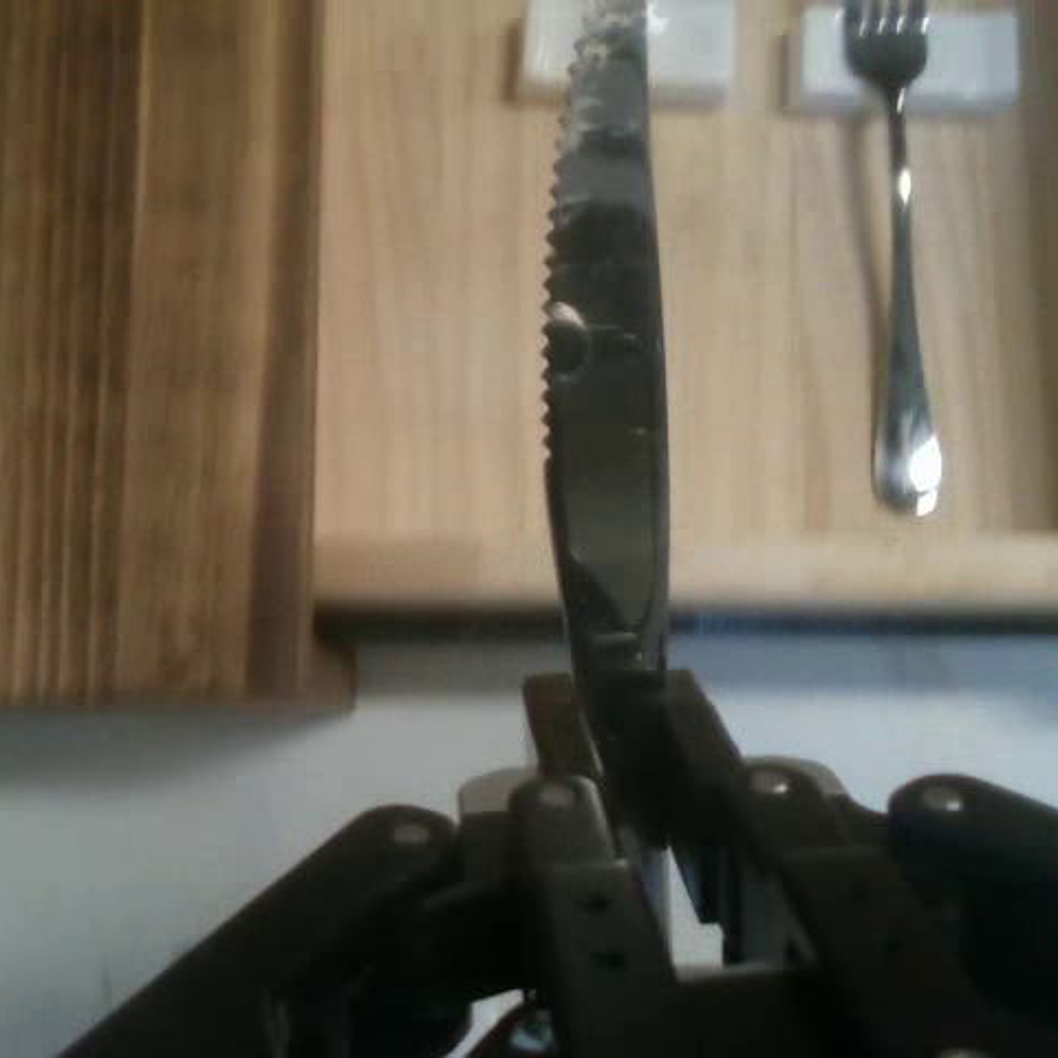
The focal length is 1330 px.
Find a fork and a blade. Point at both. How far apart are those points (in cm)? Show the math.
Fork: at (889, 49), depth ≈ 45.3 cm
Blade: at (605, 373), depth ≈ 17.4 cm
Difference across the image ≈ 20.0 cm
Depth difference = 45.3 − 17.4 = 27.9 cm
Total distance = √(difference across the image² + depth difference²) = √(20.0² + 27.9²) = 34.3 cm
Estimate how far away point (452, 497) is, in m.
0.459
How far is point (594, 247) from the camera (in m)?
0.175
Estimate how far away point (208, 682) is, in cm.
34.1
